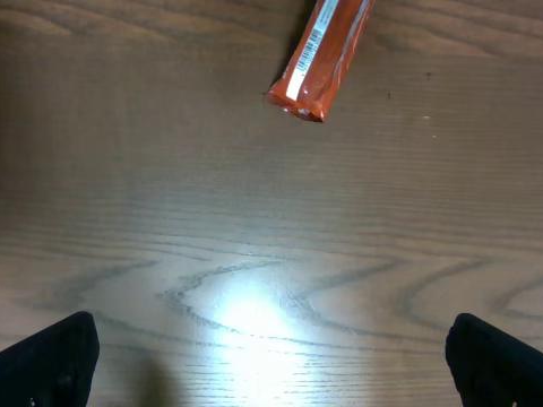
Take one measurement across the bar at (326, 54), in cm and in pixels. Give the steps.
Physical size ~ 4.1 cm
Opposite edges: (299, 42), (349, 64)
Apparent size = sqrt((349 - 299)**2 + (64 - 42)**2) = 55 px
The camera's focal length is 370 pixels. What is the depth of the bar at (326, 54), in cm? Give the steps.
Depth = focal length * physical size / apparent size = 370 * 4.1 / 55 = 27.6 cm
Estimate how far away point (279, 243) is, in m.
0.323
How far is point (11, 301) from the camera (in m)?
0.315
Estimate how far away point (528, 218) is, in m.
0.336
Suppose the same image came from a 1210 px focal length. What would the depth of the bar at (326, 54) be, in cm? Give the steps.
Depth = focal length * physical size / apparent size = 1210 * 4.1 / 55 = 90.2 cm
